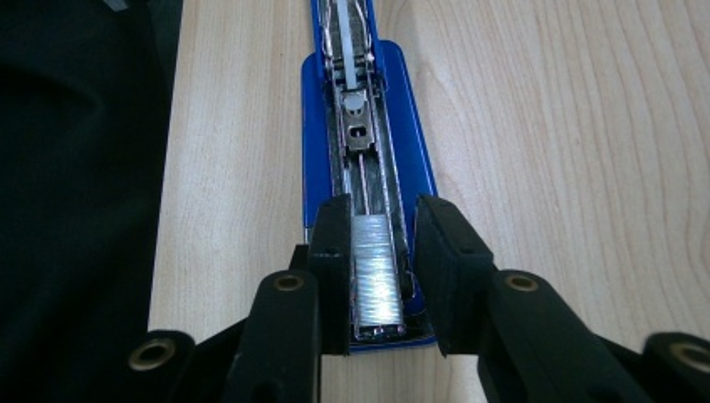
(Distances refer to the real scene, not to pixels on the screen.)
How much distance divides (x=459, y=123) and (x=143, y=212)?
0.169 metres

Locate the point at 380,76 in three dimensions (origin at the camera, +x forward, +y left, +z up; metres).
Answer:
(0.148, -0.010, 0.051)

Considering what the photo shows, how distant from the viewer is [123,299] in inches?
7.40

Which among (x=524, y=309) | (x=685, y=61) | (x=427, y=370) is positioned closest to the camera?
(x=524, y=309)

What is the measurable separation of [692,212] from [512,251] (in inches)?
2.83

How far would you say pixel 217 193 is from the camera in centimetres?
17.0

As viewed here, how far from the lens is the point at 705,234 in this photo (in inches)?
5.60

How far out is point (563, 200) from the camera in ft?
0.498

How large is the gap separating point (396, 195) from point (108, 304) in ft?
0.517

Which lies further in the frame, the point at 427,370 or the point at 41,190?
the point at 41,190

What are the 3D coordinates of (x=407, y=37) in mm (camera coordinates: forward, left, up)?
(181, -26, 81)

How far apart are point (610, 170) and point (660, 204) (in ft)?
0.073

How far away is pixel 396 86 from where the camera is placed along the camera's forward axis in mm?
161

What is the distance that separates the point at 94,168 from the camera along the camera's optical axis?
0.184 metres

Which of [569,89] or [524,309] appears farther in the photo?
[569,89]

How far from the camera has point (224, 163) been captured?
174 millimetres

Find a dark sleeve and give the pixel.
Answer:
(74, 209)

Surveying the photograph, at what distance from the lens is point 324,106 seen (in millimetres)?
157
